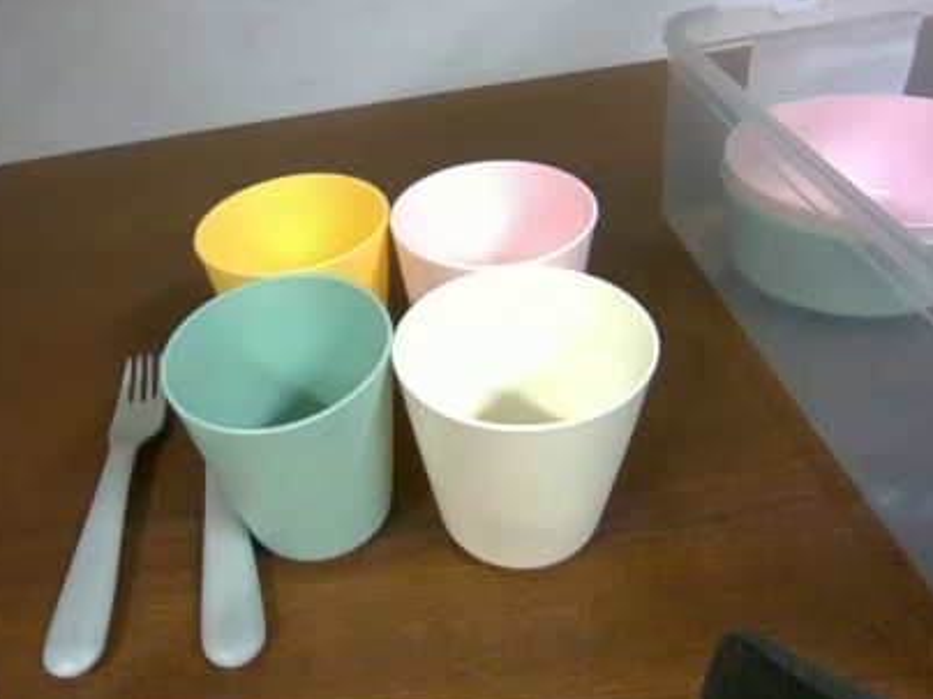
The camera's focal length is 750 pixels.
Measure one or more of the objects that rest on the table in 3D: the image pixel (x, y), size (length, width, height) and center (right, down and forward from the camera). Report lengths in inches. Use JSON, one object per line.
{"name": "white cup", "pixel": [525, 388], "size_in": [3.0, 2.8, 3.3], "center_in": [0.8, 1.2, 10.1]}
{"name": "green cup", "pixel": [282, 388], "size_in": [3.0, 2.8, 3.3], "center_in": [-2.3, 1.2, 10.3]}

